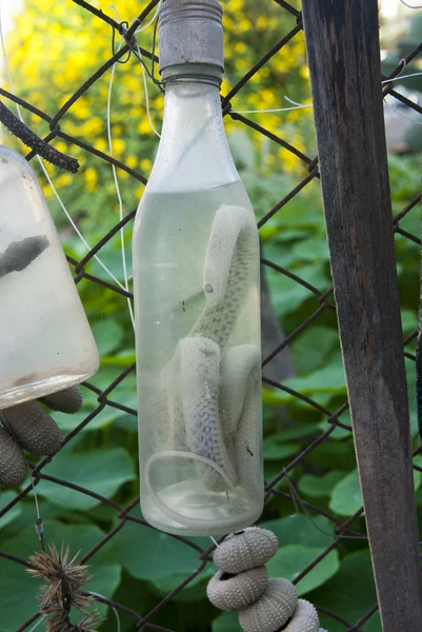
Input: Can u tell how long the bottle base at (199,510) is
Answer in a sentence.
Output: The overall length of the bottle base at (199,510) works out to 0.073m.
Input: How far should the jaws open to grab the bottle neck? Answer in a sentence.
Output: The estimated width of the bottle neck is 0.037m.
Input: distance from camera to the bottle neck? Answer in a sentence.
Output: The camera sees the bottle neck at a depth of 0.644m.
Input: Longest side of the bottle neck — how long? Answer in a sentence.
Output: Physically, the bottle neck is about 0.071m in length.
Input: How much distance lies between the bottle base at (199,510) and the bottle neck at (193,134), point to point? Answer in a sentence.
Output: As the crow flies, the bottle base at (199,510) to the bottle neck at (193,134) is 0.225m.
